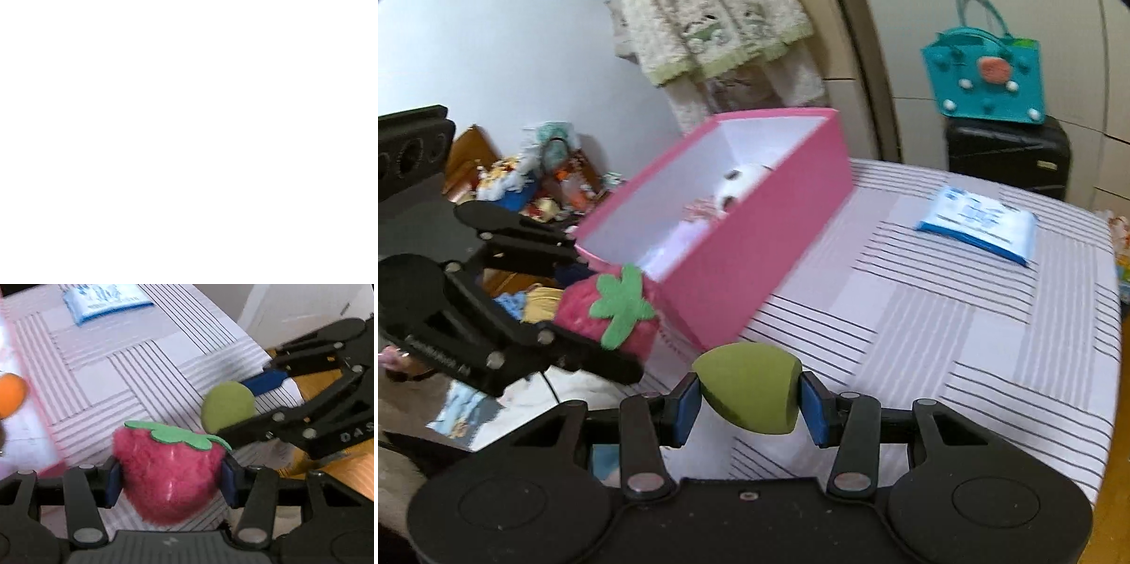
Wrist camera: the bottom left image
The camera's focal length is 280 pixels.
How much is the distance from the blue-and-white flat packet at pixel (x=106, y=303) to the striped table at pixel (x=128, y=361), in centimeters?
10.9

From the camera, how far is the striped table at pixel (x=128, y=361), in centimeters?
37.1

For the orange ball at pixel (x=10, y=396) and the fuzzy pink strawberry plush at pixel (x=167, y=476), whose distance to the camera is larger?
orange ball

